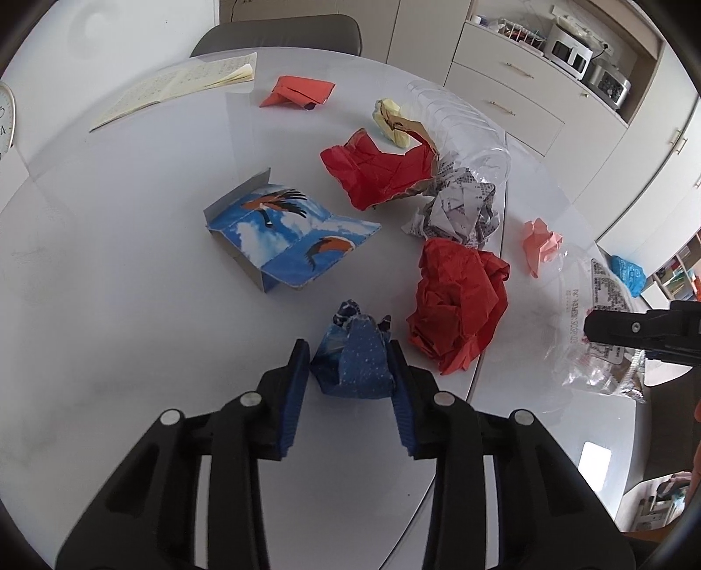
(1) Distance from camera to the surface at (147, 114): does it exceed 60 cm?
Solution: nope
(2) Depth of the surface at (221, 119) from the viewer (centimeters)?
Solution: 23.3 cm
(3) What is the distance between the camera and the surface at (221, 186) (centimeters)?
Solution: 17.9 cm
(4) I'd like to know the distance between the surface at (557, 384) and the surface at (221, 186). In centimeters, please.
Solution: 28.1 cm
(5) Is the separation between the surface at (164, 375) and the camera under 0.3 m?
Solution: yep
